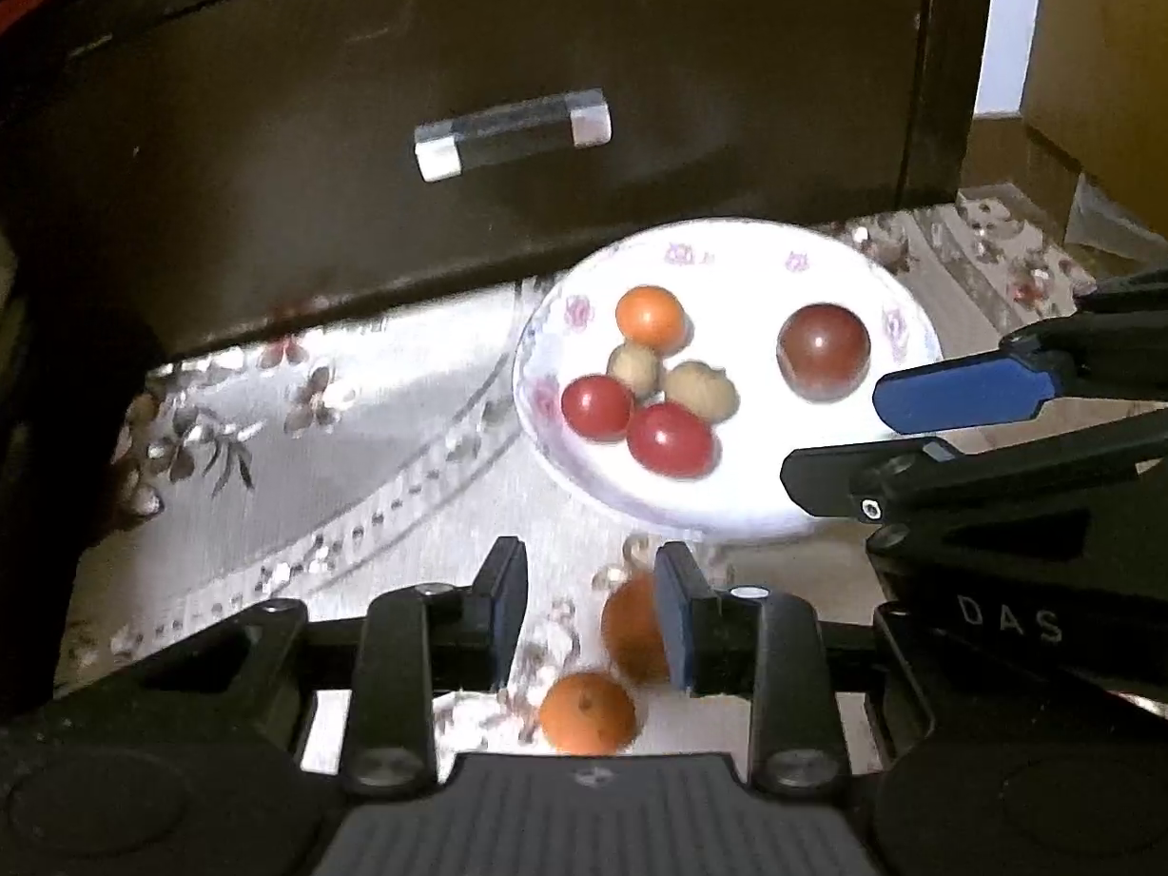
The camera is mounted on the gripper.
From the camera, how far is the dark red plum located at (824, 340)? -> 27.1 centimeters
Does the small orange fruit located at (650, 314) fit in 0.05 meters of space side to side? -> yes
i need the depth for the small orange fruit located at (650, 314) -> 30.7 centimeters
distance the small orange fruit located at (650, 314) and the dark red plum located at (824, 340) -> 7.7 centimeters
